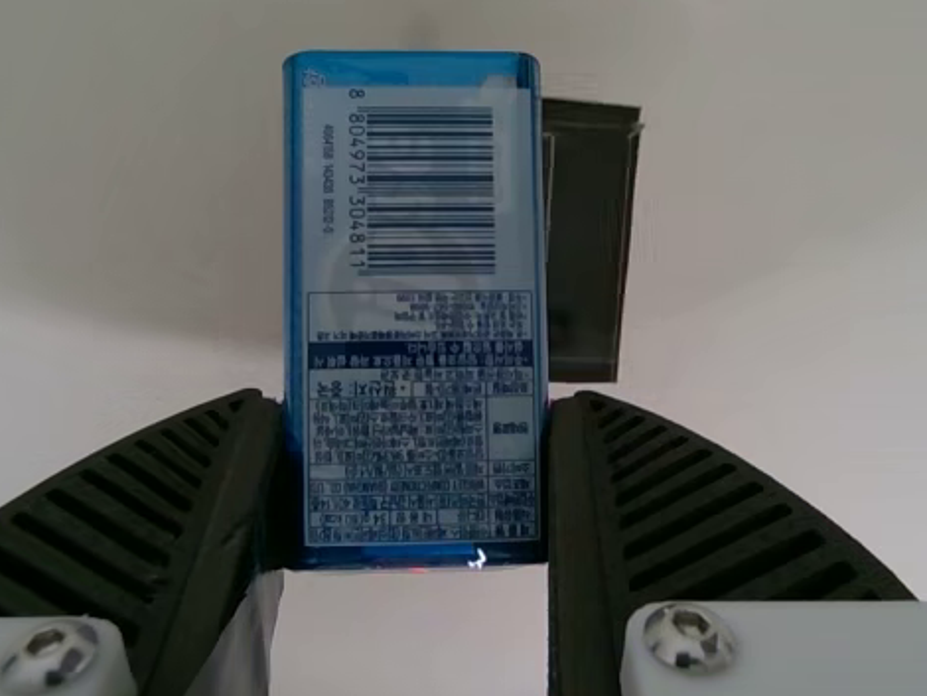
(1) Suppose a drawer is sized exactly for the blue box located at x=417, y=229. Could the barcode go in it?
Solution: Yes.
(2) Would the blue box located at x=417, y=229 overhang the gripper less than the barcode does?
Solution: No.
